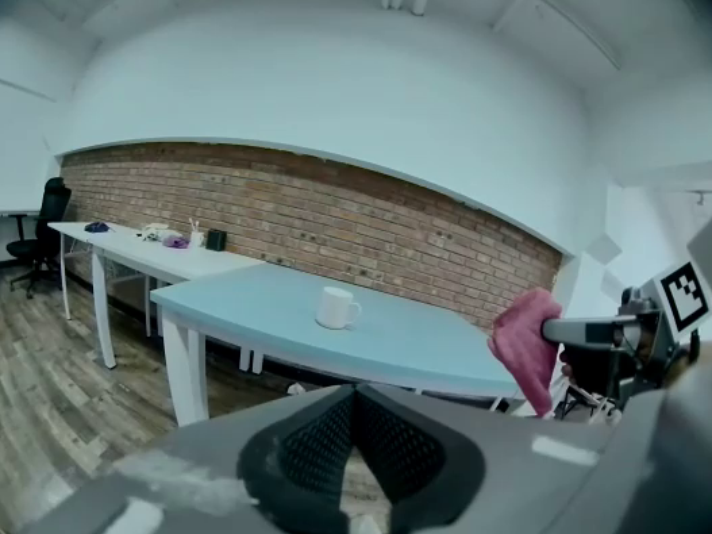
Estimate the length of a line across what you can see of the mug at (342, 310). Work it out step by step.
True size: about 10.8 cm
Edges: (319, 304), (359, 315)
Size in pixels = sqrt((359 - 319)^2 + (315 - 304)^2) = 41 px
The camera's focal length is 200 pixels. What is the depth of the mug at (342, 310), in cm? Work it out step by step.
Distance from the camera = focal length * true size / size in pixels = 200 * 10.8 / 41 = 52.7 cm
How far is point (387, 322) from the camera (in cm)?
66.5
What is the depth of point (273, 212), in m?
1.117
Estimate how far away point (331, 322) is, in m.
0.500
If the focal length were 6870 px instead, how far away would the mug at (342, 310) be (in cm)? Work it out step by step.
Distance from the camera = focal length * true size / size in pixels = 6870 * 10.8 / 41 = 1809.7 cm
